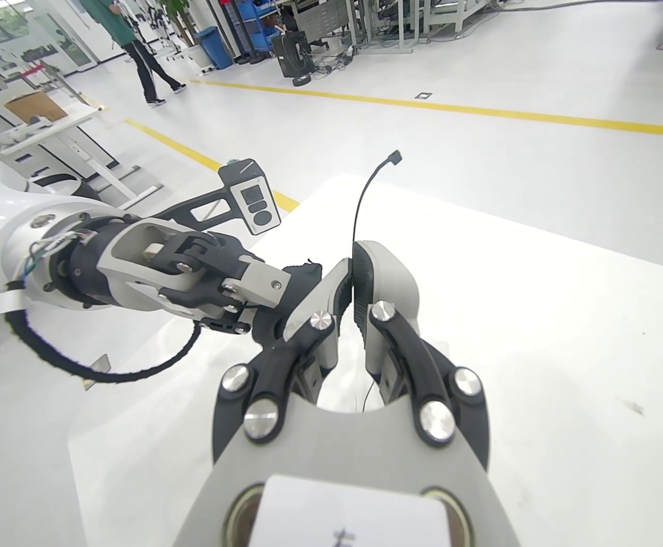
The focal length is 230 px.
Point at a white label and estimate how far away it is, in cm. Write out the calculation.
Pixel: (300, 512)
Opposite edges: (258, 510), (445, 510)
Apparent size = 445 - 258 = 187 px
Actual size ≈ 3.6 cm
Distance from the camera = focal length · actual size / apparent size = 230 · 3.6 / 187 = 4.4 cm
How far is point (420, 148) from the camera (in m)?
1.726
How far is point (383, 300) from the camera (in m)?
0.104
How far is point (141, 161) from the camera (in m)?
2.672
